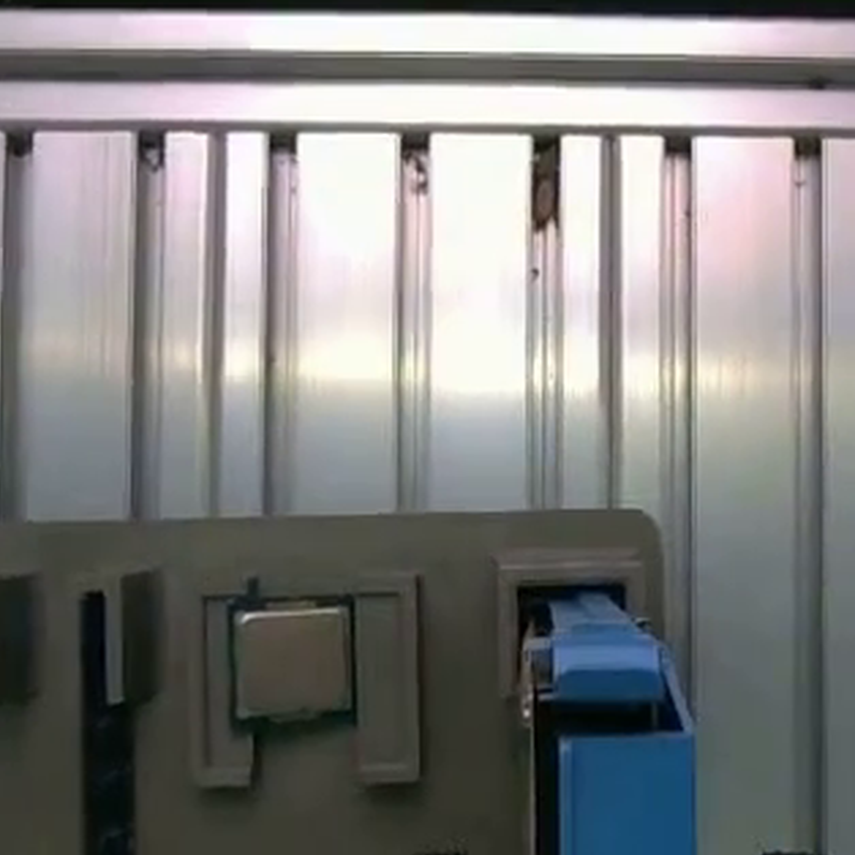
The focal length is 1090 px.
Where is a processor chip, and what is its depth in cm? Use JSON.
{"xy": [287, 660], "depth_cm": 30.5}
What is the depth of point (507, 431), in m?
0.327
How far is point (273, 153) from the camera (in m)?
0.333
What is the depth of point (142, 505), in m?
0.325
